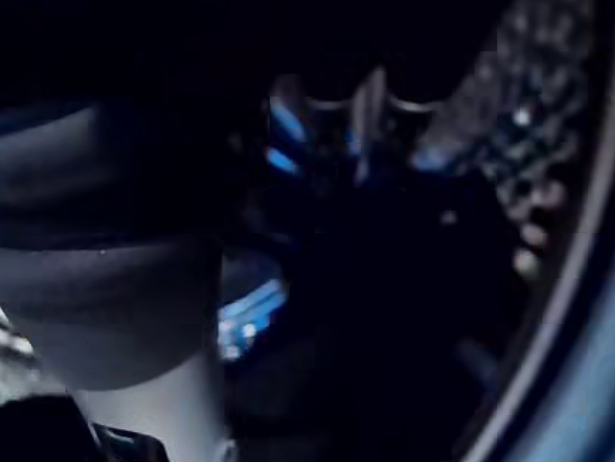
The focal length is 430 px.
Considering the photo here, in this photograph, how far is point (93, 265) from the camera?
5.8 centimetres

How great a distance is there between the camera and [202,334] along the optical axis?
0.073 meters

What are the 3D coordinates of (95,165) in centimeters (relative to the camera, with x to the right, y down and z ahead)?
(-2.6, -0.8, 5.2)

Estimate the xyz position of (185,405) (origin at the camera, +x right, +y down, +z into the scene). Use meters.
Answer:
(-0.023, 0.032, 0.080)

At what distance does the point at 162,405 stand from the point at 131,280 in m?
0.031

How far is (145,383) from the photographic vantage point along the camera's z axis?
7.3 centimetres

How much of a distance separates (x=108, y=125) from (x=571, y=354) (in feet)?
0.208

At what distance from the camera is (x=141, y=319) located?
0.064 meters

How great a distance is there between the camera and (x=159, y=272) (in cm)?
6.1

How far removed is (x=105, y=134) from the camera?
0.168 ft

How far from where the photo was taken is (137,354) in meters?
0.069

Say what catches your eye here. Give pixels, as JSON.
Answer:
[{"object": "dark perforated drum", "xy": [529, 111]}]

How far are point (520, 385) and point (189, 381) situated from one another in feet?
0.175

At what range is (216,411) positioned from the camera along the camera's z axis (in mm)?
89
